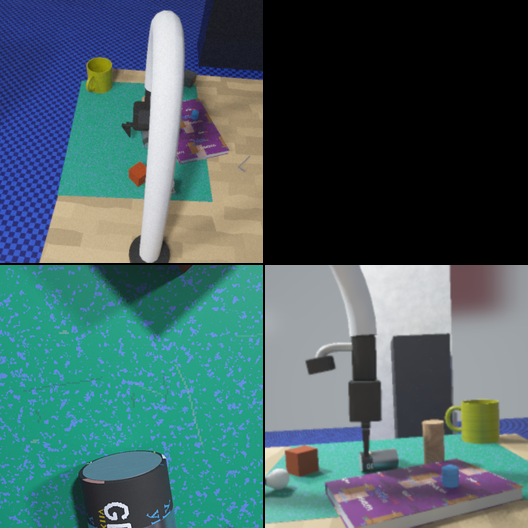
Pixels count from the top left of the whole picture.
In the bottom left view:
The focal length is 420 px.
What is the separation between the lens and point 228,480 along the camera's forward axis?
0.173 metres

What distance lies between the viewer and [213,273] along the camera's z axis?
160 mm

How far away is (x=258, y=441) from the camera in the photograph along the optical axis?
171mm

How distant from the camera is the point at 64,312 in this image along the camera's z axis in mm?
161

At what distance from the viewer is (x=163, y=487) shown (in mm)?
147

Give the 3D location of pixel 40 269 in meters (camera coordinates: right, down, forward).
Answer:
(-0.035, -0.049, 0.159)

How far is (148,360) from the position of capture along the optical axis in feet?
0.541

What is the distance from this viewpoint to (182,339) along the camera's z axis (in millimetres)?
164

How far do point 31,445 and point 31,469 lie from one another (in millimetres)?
10

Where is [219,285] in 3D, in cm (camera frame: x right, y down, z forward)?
(3.4, -4.3, 16.1)

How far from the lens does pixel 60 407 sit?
16.8cm

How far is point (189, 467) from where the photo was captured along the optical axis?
17.2cm

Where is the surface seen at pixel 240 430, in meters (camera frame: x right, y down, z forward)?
(0.045, 0.014, 0.170)
